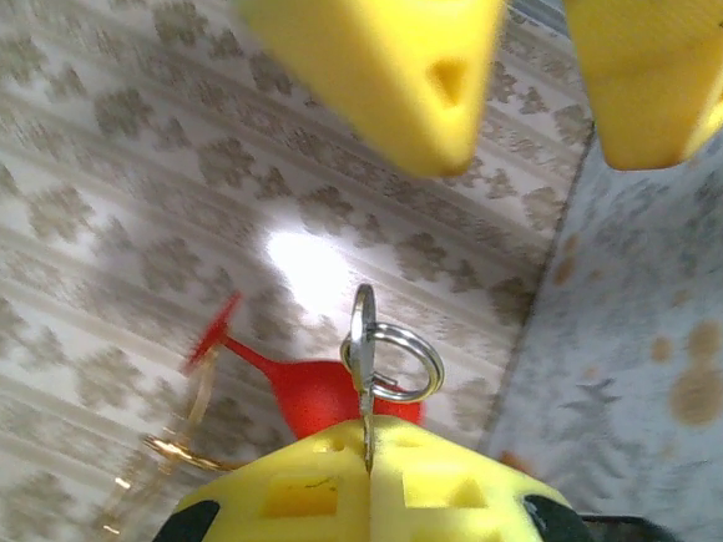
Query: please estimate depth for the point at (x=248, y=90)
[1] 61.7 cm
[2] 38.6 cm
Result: 1
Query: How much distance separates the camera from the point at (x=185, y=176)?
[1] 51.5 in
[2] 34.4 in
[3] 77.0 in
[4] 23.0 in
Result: 4
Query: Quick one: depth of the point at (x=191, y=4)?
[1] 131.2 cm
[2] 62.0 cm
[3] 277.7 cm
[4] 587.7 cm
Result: 2
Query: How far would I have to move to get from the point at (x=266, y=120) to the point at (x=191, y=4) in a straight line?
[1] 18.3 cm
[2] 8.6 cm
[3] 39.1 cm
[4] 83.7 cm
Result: 1
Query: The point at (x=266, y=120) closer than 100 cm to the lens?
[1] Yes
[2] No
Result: 1
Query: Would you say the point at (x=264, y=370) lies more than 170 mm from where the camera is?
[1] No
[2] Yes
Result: 2
